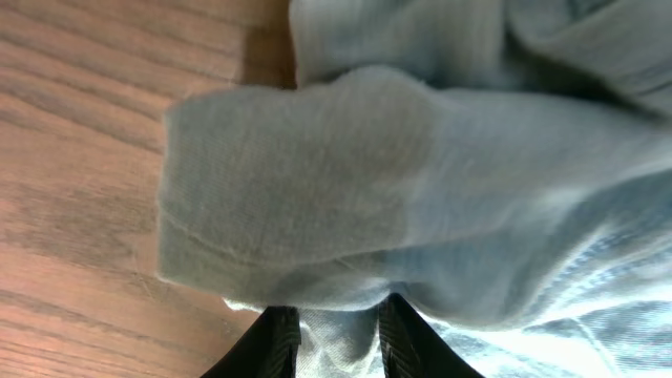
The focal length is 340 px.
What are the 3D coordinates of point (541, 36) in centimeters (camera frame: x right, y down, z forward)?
(3.7, -2.8, 6.1)

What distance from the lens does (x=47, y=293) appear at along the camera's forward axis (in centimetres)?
12.4

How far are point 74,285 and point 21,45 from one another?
8.1 cm

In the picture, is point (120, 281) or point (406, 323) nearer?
point (406, 323)

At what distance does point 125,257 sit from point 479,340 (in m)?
0.12

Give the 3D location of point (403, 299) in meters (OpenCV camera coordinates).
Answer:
(0.017, 0.028, 0.088)

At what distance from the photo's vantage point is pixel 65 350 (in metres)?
0.14

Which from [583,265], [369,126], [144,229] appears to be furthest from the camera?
[144,229]

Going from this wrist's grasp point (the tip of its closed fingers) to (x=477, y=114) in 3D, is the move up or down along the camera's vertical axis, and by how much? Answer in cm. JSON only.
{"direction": "up", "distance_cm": 4.7}

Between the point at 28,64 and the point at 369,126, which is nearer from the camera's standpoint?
the point at 369,126

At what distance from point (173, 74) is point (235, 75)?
0.63 inches

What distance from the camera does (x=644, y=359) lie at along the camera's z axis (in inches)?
3.84

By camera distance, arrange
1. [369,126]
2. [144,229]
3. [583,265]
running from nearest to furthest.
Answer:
1. [369,126]
2. [583,265]
3. [144,229]

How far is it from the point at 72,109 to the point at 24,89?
0.041ft

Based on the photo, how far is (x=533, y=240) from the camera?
0.253 ft

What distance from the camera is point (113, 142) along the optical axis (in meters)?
0.10

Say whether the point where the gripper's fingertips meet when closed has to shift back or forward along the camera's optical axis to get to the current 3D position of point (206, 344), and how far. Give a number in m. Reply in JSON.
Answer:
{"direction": "forward", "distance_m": 0.036}

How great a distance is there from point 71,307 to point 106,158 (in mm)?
69

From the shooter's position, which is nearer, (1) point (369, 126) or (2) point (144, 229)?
(1) point (369, 126)

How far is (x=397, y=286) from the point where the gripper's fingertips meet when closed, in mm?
21

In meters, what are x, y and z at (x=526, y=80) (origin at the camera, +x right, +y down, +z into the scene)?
(0.037, -0.022, 0.067)

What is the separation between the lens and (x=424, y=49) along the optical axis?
67mm

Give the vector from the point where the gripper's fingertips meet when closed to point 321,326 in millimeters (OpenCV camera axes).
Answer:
(-4, 6, 5)

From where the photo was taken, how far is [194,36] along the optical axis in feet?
0.27

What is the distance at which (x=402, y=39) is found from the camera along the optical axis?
66mm

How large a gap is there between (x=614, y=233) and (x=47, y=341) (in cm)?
19.7

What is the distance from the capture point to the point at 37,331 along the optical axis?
0.13 metres
